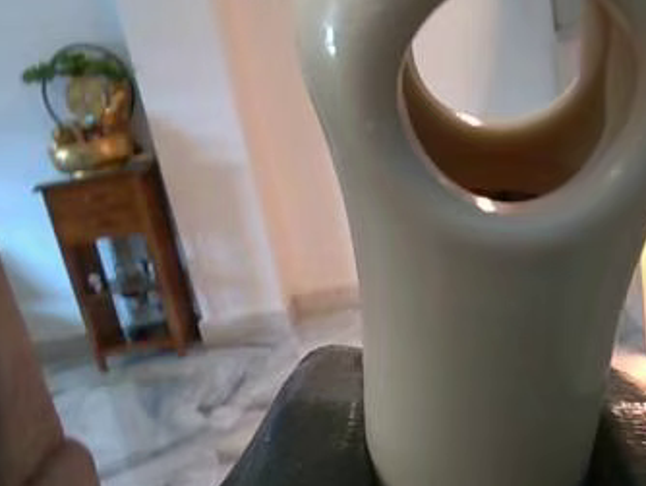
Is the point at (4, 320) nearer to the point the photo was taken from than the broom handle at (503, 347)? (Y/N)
N
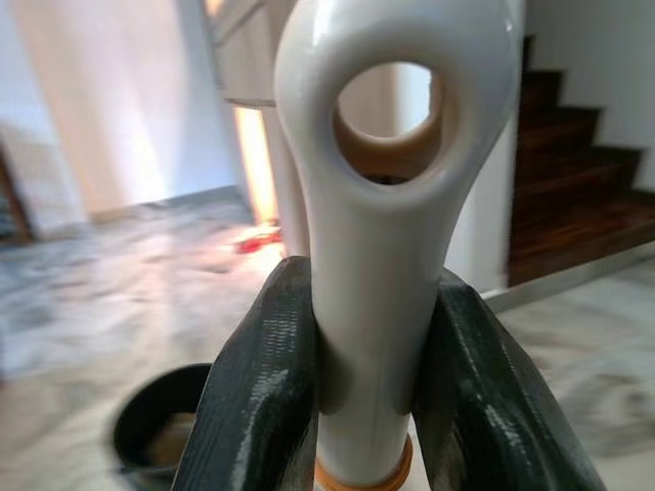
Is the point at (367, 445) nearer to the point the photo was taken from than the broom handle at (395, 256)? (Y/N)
N
